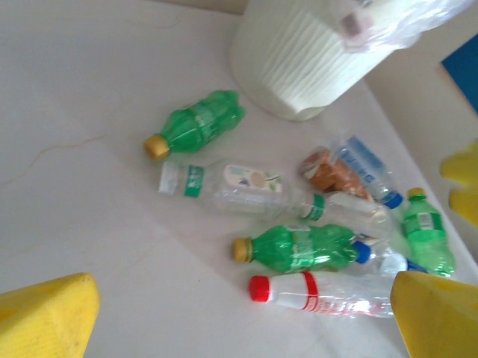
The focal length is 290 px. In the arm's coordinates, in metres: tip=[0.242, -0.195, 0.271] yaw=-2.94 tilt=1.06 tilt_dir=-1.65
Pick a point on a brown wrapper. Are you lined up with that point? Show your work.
Brown wrapper: at (332, 168)
Where the gripper would land if lowered straight down: (132, 332)
Gap right in the image ~ 0.242 m
Gap up in the image ~ 0.222 m
Image right, in the arm's axes = (cos(yaw), sin(yaw)) = (cos(-2.94), sin(-2.94)) = (-0.980, -0.200)
Image up, in the arm's axes = (-sin(yaw), cos(yaw)) = (0.200, -0.980)
Move = gap right * image right + gap up * image up = 0.242 * (-0.980, -0.200) + 0.222 * (0.200, -0.980) = (-0.193, -0.266) m
Goal = tip + move = (0.242, -0.195) + (-0.193, -0.266) = (0.049, -0.461) m
Distance to move = sqrt((-0.193)**2 + (-0.266)**2) = 0.329 m
Lined up (within 0.02 m)? 0.329 >= 0.02, so no
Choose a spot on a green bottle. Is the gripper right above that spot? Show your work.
Green bottle: at (299, 247)
Where the gripper would land if lowered straight down: (132, 332)
Gap right in the image ~ 0.170 m
Gap up in the image ~ 0.092 m
Image right, in the arm's axes = (cos(yaw), sin(yaw)) = (cos(-2.94), sin(-2.94)) = (-0.980, -0.200)
Image up, in the arm's axes = (-sin(yaw), cos(yaw)) = (0.200, -0.980)
Move = gap right * image right + gap up * image up = 0.170 * (-0.980, -0.200) + 0.092 * (0.200, -0.980) = (-0.148, -0.124) m
Goal = tip + move = (0.242, -0.195) + (-0.148, -0.124) = (0.094, -0.319) m
Distance to move = sqrt((-0.148)**2 + (-0.124)**2) = 0.193 m
Lined up (within 0.02 m)? 0.193 >= 0.02, so no
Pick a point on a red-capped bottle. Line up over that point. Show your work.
Red-capped bottle: at (321, 292)
Where the gripper would land if lowered straight down: (132, 332)
Gap right in the image ~ 0.204 m
Gap up in the image ~ 0.044 m
Image right, in the arm's axes = (cos(yaw), sin(yaw)) = (cos(-2.94), sin(-2.94)) = (-0.980, -0.200)
Image up, in the arm's axes = (-sin(yaw), cos(yaw)) = (0.200, -0.980)
Move = gap right * image right + gap up * image up = 0.204 * (-0.980, -0.200) + 0.044 * (0.200, -0.980) = (-0.191, -0.084) m
Goal = tip + move = (0.242, -0.195) + (-0.191, -0.084) = (0.051, -0.279) m
Distance to move = sqrt((-0.191)**2 + (-0.084)**2) = 0.209 m
Lined up to begin with (within 0.02 m)? 0.209 >= 0.02, so no
